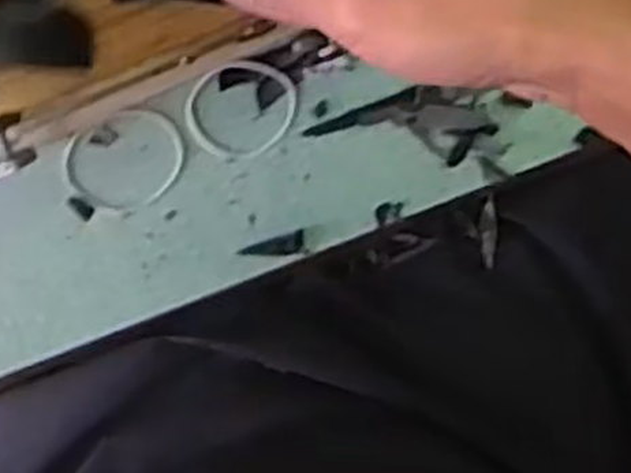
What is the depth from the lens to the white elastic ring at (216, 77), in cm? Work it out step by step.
Opposite edges: (183, 110), (299, 110)
Physical size across the line of sight ~ 5.7 cm
Size in the image = 299 - 183 = 116 px
Focal length ~ 1070 px
Distance = focal length * physical size / size in the image = 1070 * 5.7 / 116 = 52.6 cm
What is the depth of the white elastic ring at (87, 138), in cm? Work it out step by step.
Opposite edges: (61, 161), (187, 161)
Physical size across the line of sight ~ 6.2 cm
Size in the image = 187 - 61 = 126 px
Distance = focal length * physical size / size in the image = 1070 * 6.2 / 126 = 52.7 cm
